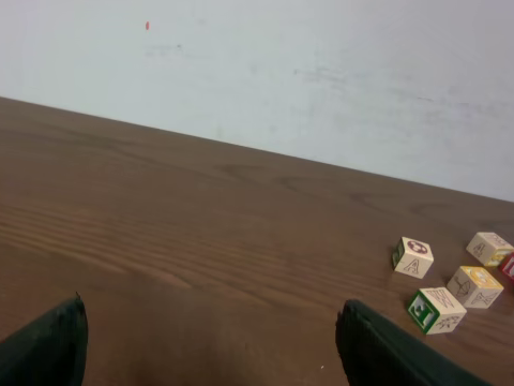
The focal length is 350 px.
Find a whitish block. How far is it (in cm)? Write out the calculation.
Location: (490, 248)
Edges: (480, 261), (499, 236)
Span in the image = √((499 − 480)² + (261 − 236)²) = 31 px
Real span ≈ 3.8 cm
Depth = focal length × real span ÷ span in the image = 350 × 3.8 ÷ 31 = 42.9 cm
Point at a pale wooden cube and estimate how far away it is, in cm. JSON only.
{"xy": [473, 285], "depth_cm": 34.6}
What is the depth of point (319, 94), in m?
0.554
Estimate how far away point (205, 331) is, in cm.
28.6
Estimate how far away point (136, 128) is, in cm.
61.4
